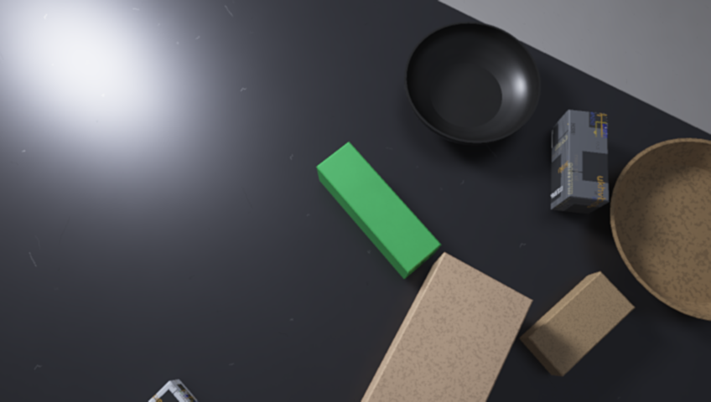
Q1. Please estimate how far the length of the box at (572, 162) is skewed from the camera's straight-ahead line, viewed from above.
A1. 8 degrees

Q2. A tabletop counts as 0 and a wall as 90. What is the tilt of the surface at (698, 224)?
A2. 0 degrees

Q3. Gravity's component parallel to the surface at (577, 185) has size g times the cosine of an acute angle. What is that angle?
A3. 90 degrees

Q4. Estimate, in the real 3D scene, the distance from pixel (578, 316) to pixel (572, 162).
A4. 102 mm

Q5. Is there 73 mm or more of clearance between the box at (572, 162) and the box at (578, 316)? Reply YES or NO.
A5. NO

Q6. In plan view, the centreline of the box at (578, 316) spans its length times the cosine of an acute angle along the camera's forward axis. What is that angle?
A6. 51 degrees

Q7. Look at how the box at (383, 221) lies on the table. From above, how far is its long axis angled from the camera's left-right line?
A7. 50 degrees

